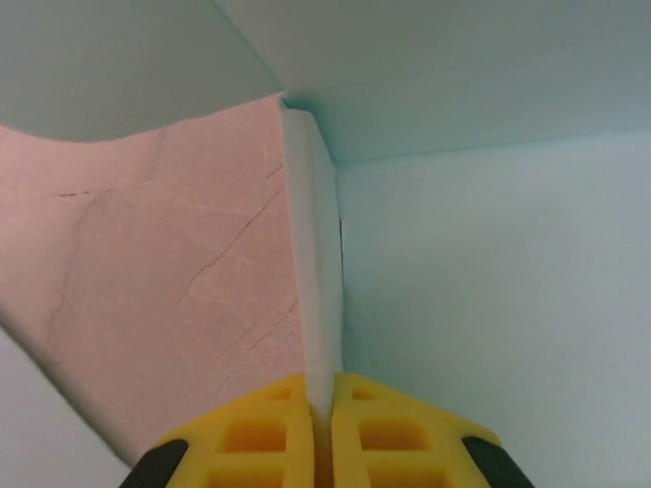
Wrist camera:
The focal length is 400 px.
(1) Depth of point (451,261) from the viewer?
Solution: 10.9 cm.
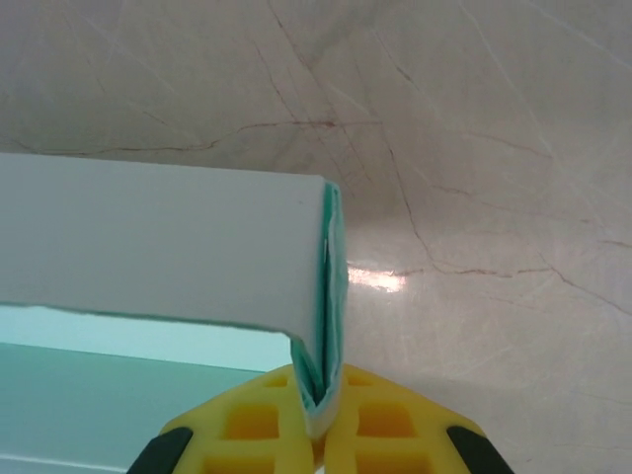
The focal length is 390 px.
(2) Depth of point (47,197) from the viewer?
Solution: 8.1 cm.
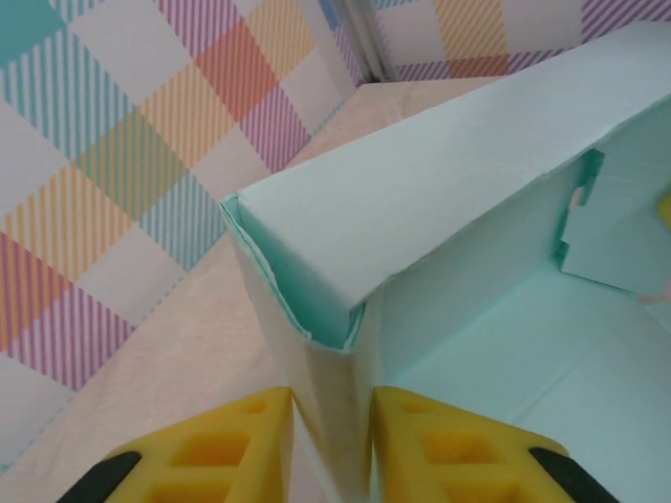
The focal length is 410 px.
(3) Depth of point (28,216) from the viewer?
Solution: 38.5 cm.
